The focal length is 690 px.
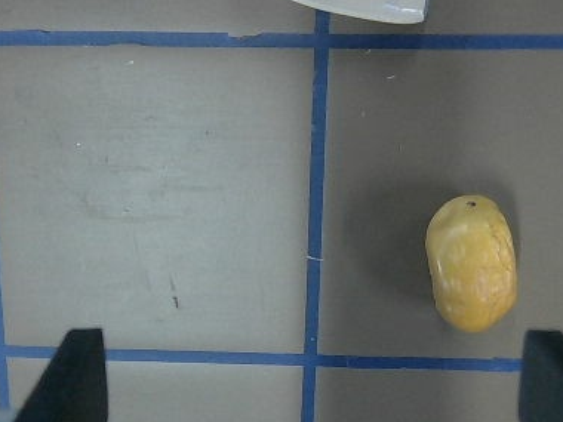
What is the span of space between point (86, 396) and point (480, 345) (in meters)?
0.430

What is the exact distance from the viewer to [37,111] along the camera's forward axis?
1.539ft

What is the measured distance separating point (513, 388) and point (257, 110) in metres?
0.279

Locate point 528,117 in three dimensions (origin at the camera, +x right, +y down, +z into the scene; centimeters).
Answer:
(17.1, -6.5, 48.0)

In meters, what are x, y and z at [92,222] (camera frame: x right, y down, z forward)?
(-0.135, 0.008, 0.487)

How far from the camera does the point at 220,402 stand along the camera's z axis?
1.688 feet

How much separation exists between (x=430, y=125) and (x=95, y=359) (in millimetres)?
382

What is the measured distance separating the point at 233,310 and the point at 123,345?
8.6 centimetres

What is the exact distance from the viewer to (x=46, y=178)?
0.479 metres

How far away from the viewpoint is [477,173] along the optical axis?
1.597 ft

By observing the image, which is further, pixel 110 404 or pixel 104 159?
pixel 110 404

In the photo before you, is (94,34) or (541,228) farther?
(541,228)

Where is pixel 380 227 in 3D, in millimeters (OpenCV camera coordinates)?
(70, 11, 492)

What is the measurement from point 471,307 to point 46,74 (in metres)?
0.326

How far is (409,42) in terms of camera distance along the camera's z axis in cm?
46.7

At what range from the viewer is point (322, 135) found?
1.569ft

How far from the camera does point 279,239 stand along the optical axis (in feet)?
1.615

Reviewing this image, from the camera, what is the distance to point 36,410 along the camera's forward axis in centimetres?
11.0

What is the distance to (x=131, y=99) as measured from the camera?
1.545ft

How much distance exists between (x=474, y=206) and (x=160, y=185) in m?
0.215
